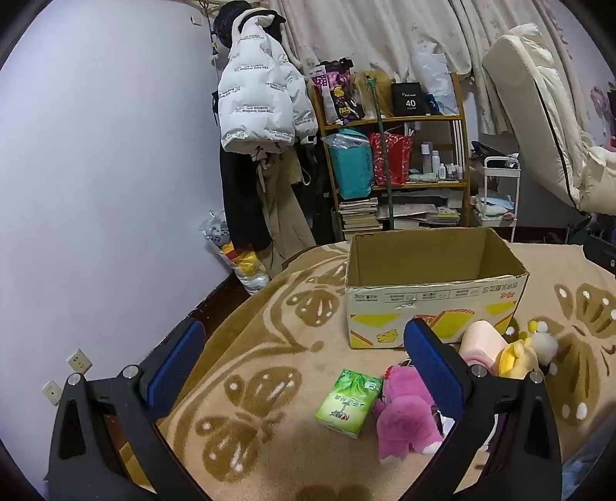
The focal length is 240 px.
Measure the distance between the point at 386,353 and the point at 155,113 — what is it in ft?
4.101

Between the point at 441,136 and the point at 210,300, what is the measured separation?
1563 millimetres

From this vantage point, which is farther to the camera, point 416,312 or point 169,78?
point 169,78

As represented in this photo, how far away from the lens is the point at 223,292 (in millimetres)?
1271

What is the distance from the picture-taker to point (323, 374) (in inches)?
11.46

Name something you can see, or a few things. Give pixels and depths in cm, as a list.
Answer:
- green tissue pack (349,401): 21.9 cm
- pink plush toy (404,420): 16.5 cm
- cardboard box (435,297): 23.5 cm
- beige blanket (270,328): 41.1 cm

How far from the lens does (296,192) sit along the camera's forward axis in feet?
3.933

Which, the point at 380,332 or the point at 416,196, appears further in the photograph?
the point at 416,196

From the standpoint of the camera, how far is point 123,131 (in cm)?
69.2

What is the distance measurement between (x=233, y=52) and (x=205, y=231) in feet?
2.764

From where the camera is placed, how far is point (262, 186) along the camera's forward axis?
1041 mm

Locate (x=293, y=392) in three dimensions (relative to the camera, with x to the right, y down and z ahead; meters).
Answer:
(-0.015, 0.186, 0.276)

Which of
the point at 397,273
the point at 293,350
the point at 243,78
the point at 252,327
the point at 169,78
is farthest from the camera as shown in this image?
the point at 169,78

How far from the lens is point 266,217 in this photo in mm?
1129

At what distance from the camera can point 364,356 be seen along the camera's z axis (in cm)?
30.0

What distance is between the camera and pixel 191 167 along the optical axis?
3.427 ft

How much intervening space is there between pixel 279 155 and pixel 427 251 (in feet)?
3.029

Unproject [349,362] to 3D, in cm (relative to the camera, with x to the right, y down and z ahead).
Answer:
(6.1, 15.2, 29.9)
